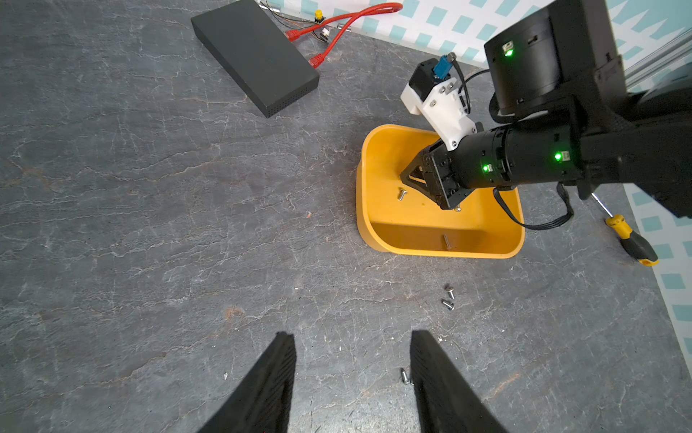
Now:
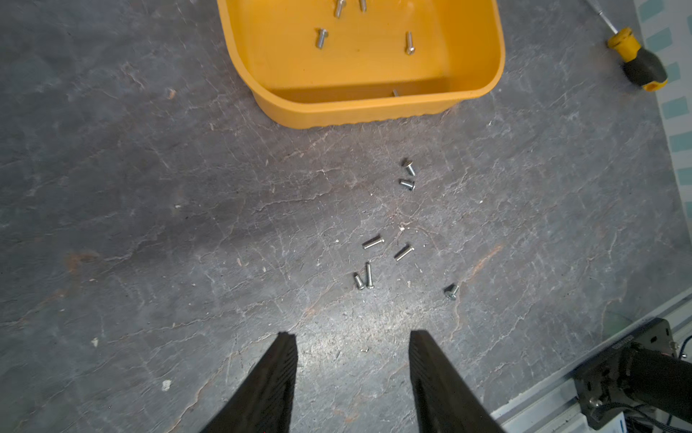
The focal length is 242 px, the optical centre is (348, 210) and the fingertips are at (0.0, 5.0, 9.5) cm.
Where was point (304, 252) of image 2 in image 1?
[368, 341]
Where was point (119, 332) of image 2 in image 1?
[240, 373]
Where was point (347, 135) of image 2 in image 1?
[409, 259]
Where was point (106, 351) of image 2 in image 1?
[230, 385]
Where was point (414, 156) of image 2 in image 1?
[454, 283]
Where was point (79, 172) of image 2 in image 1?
[248, 254]
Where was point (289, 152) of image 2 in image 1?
[370, 264]
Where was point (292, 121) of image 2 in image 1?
[378, 247]
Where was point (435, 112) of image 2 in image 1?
[472, 257]
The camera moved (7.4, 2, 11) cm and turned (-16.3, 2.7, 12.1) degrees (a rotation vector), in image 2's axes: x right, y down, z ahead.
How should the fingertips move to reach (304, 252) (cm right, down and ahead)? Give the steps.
Same point in image 1: (368, 341)
Lens distortion: small
Corrected for the turn = (368, 341) rotated by (16.3, -2.7, -12.1) degrees = (373, 257)
Parallax in x = 373 - 304 = 69 px
Pixels from centre = 373 - 348 = 25 px
Depth = (focal length · move right - pixels from centre · move ahead) / parallax = (242 · 7.4 - 25 · 11) / 69 = (1790.8 - 275) / 69 = 1515.8 / 69 = 22.0 cm
Right of the camera ≈ -4.1 cm
Down from the camera ≈ 3.6 cm
From the fingertips = (right, down, depth) - fingertips = (-4.1, 3.6, 22.0) - (0.0, 5.0, 9.5) = (-4.1, -1.4, 12.5) cm
Is that point where the fingertips would close? no
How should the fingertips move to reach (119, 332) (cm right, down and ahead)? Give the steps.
Same point in image 1: (240, 373)
Lens distortion: small
Corrected for the turn = (240, 373) rotated by (16.3, -2.7, -12.1) degrees = (268, 306)
Parallax in x = 268 - 119 = 149 px
Pixels from centre = 268 - 348 = -80 px
Depth = (focal length · move right - pixels from centre · move ahead) / parallax = (242 · 7.4 - (-80) · 11) / 149 = (1790.8 - (-880)) / 149 = 2670.8 / 149 = 17.9 cm
Right of the camera ≈ -17.1 cm
Down from the camera ≈ 8.5 cm
From the fingertips = (right, down, depth) - fingertips = (-17.1, 8.5, 17.9) - (0.0, 5.0, 9.5) = (-17.1, 3.5, 8.4) cm
Is that point where the fingertips would close? no
